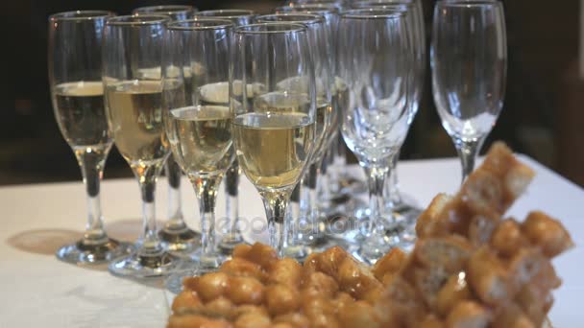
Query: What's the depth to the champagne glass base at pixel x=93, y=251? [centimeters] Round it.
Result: ~103 cm
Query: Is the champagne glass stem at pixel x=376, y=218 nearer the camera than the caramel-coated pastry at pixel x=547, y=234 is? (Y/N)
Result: N
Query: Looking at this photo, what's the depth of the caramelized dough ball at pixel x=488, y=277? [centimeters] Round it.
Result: ~68 cm
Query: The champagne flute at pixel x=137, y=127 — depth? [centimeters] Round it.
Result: ~96 cm
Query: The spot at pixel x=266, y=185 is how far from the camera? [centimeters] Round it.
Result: ~88 cm
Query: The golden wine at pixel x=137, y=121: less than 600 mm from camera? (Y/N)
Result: N
